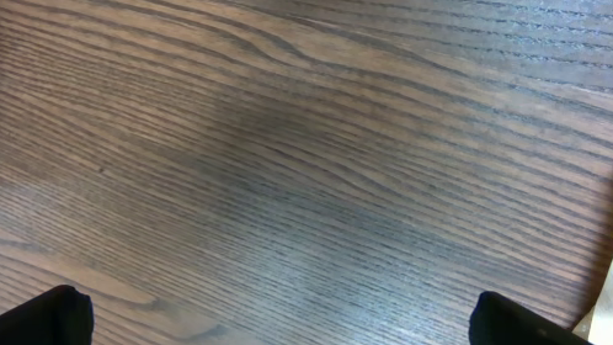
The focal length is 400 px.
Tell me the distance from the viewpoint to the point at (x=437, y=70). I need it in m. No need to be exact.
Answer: 0.16 metres
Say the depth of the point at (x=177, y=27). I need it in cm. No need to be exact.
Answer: 18 centimetres
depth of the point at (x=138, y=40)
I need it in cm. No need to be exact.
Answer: 18 centimetres
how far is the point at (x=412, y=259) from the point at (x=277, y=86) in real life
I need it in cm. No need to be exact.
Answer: 10 centimetres
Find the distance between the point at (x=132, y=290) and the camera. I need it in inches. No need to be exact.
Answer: 9 inches
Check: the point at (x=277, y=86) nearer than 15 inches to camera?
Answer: yes
